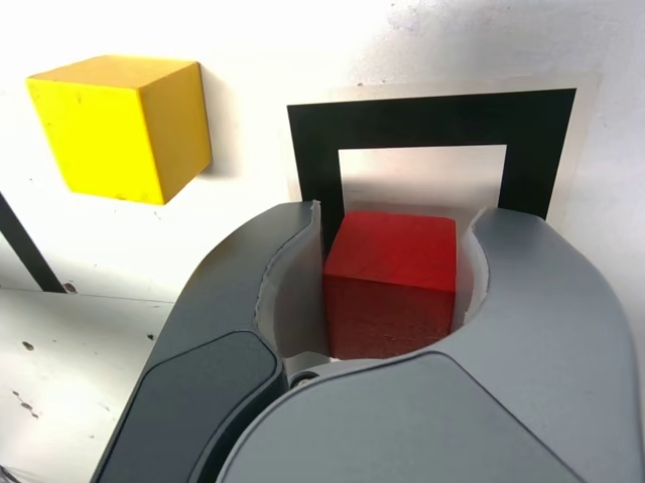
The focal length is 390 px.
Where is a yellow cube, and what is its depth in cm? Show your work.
Position in the image: (120, 125)
Edge pixels: (48, 141), (206, 120)
Size in pixels = √((206 - 48)² + (141 - 120)²) = 159 px
Physical size ≈ 5.5 cm
Distance from the camera = focal length · physical size / size in pixels = 390 · 5.5 / 159 = 13.5 cm
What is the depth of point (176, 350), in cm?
7.4
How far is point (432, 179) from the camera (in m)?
0.153
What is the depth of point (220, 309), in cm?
8.2
